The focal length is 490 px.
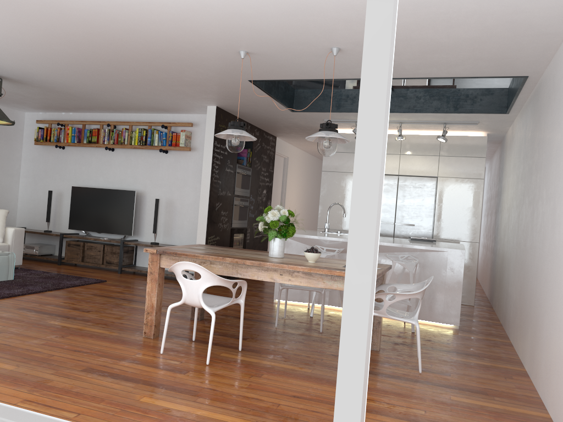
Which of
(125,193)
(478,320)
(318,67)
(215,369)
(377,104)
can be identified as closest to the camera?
(377,104)

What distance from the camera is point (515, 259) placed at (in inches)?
198

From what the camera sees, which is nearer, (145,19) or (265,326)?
(145,19)

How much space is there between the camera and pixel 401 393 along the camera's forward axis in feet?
10.5

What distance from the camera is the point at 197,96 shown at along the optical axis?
6.21m

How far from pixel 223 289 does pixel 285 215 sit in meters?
2.93

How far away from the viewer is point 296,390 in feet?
10.1

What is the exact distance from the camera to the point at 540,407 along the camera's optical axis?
313 cm

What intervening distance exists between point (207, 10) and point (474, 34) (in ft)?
6.31

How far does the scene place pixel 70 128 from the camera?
26.1 feet

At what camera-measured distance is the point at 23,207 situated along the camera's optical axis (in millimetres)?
8479

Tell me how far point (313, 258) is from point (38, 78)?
4299 mm

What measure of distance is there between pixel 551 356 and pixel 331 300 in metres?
2.93

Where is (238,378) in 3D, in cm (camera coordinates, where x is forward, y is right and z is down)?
(321, -28, 111)

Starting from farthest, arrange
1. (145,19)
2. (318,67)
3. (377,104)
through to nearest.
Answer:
(318,67)
(145,19)
(377,104)

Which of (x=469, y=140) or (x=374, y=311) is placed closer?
(x=374, y=311)

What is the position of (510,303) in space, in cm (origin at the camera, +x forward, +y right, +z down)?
(519, 244, 98)

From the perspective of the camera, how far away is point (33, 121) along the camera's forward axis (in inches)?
333

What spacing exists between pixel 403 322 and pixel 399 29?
3223 mm

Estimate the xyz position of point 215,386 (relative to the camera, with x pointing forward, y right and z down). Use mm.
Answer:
(3053, -411, 1097)

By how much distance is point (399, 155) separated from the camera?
737cm

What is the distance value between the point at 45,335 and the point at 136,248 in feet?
12.8

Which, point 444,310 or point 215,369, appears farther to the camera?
point 444,310
